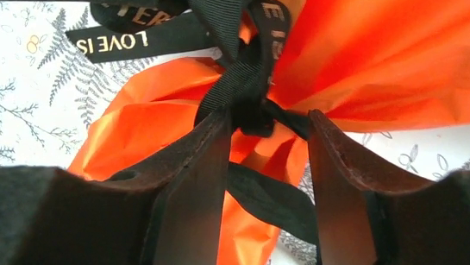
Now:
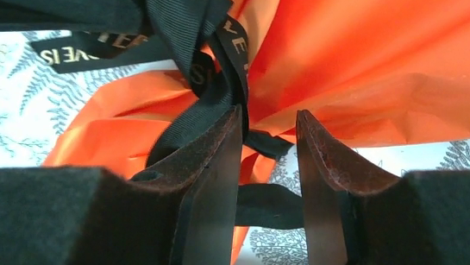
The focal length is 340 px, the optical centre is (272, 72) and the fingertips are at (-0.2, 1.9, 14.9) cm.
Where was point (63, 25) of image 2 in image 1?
out of view
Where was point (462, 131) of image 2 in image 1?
out of view
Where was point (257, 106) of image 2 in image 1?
[291, 89]
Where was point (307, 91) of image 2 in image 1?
[345, 70]
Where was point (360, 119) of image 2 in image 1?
[402, 99]
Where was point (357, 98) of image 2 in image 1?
[399, 77]
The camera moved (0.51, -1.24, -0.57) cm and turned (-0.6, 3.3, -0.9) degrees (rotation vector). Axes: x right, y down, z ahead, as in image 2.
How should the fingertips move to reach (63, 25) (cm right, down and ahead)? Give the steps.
Same point in image 1: out of view, so can't triangulate
Depth ≈ 13.0 cm
Right of the camera = (x - centre x) · depth / focal length = (63 - 272) · 13.0 / 340 = -8.0 cm
Down from the camera = (y - centre y) · depth / focal length = (25 - 72) · 13.0 / 340 = -1.8 cm
Offset = (right, down, depth) - fingertips = (-8.0, -1.8, 13.0) - (-0.2, 1.9, 14.9) = (-7.8, -3.7, -1.9) cm
Would closing now pinch that exact spot? no
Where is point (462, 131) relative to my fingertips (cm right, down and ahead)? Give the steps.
Same point in image 1: out of view, so can't triangulate
Depth ≈ 16.2 cm
Right of the camera = (x - centre x) · depth / focal length = (462 - 272) · 16.2 / 340 = 9.1 cm
Down from the camera = (y - centre y) · depth / focal length = (131 - 72) · 16.2 / 340 = 2.8 cm
Offset = (right, down, depth) - fingertips = (9.1, 2.8, 16.2) - (-0.2, 1.9, 14.9) = (9.3, 0.9, 1.3) cm
Would closing now pinch that exact spot? no
